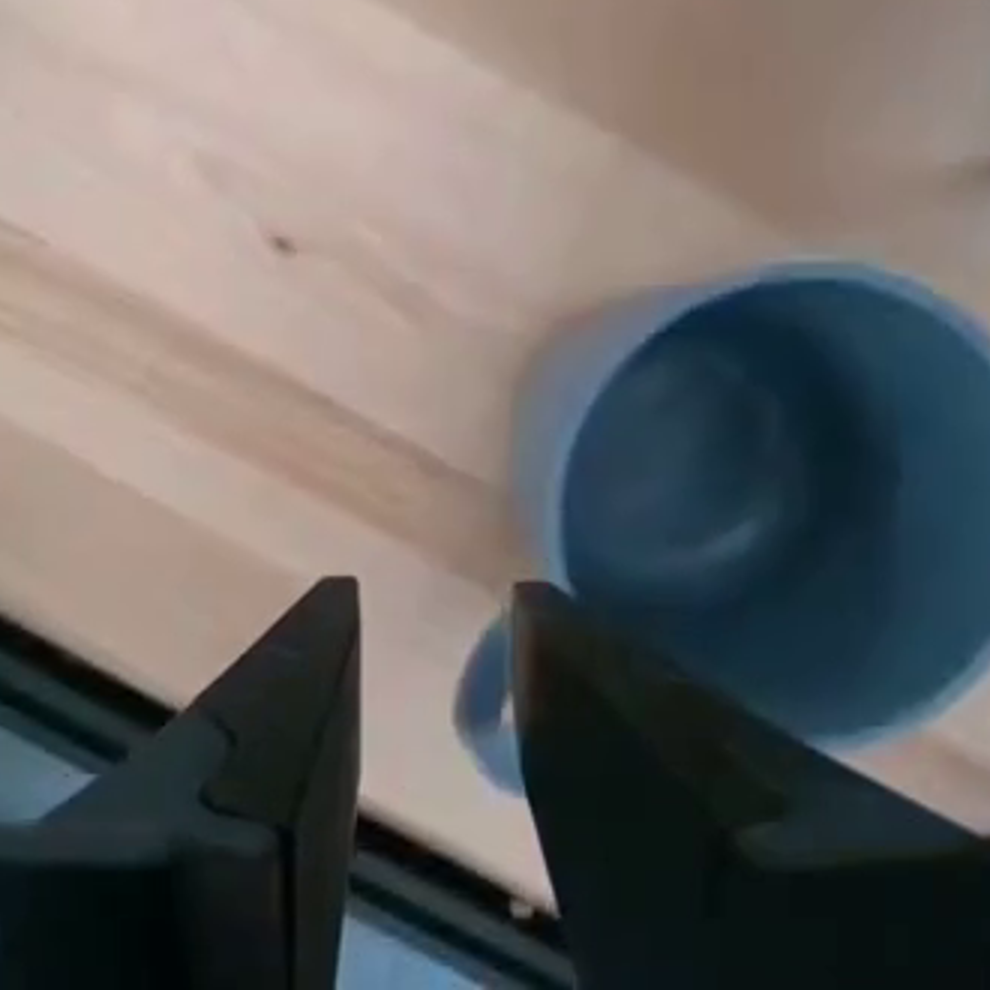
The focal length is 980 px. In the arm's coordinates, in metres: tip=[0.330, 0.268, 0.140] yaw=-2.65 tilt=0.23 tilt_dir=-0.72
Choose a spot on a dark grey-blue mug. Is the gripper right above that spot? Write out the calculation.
Dark grey-blue mug: at (793, 496)
Going straight down, the gripper lands at: (440, 434)
Error right in the image ~ 0.092 m
Error up in the image ~ -0.015 m
Image right, in the arm's axes = (cos(yaw), sin(yaw)) = (cos(-2.65), sin(-2.65)) = (-0.882, -0.472)
Image up, in the arm's axes = (-sin(yaw), cos(yaw)) = (0.472, -0.882)
Move = error right * image right + error up * image up = 0.092 * (-0.882, -0.472) + (-0.015) * (0.472, -0.882) = (-0.088, -0.030) m
New position = tip + move = (0.330, 0.268) + (-0.088, -0.030) = (0.242, 0.238) m
Length of the move = sqrt((-0.088)**2 + (-0.030)**2) = 0.093 m
Lined up (within 0.02 m)? 0.093 >= 0.02, so no
